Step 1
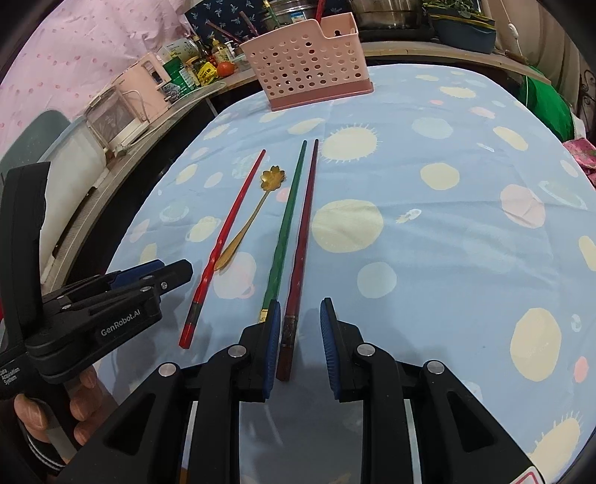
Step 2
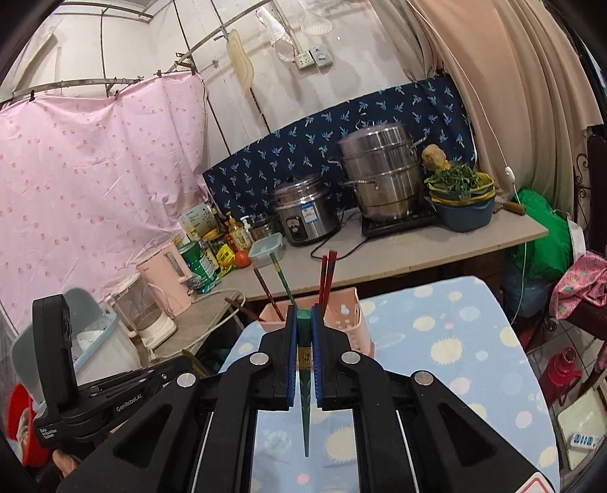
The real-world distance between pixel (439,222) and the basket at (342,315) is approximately 55.1 centimetres.
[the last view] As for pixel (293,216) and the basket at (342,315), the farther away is pixel (293,216).
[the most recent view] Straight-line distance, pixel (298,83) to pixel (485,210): 106.2 centimetres.
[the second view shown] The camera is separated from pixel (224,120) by 116.8 centimetres.
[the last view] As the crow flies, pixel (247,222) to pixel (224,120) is 64.3 centimetres.
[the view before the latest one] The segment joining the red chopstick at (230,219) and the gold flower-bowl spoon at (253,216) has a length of 2.5 centimetres.
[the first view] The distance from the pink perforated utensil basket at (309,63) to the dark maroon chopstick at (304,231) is 28.7 centimetres.
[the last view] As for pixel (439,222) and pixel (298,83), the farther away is pixel (298,83).
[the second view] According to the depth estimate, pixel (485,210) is 54.5 centimetres from the camera.
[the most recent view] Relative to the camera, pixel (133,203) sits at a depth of 80.5 centimetres.
